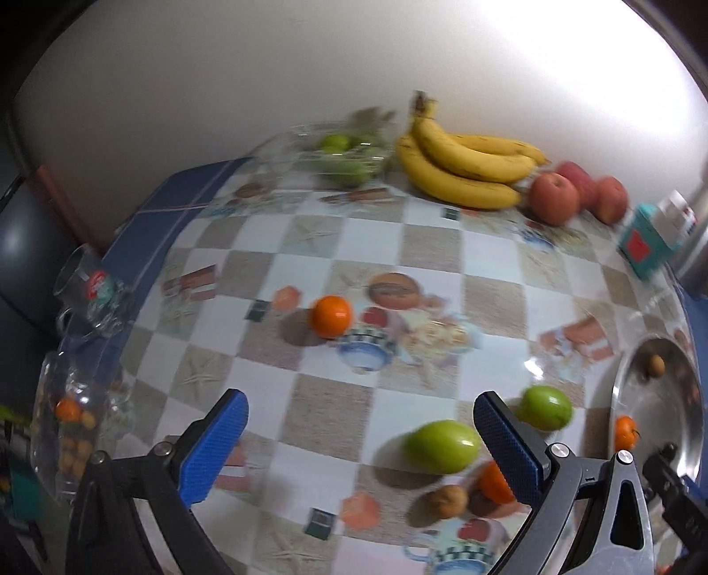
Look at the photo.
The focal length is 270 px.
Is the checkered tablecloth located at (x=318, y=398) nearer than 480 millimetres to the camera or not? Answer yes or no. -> Yes.
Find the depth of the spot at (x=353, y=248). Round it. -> 28 centimetres or so.
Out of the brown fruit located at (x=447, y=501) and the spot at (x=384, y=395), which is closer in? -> The brown fruit located at (x=447, y=501), by the look of it.
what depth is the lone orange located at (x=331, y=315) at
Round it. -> 21 centimetres, roughly.
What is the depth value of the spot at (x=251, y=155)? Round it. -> The depth is 44 centimetres.
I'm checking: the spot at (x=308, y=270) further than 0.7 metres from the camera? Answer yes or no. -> No.
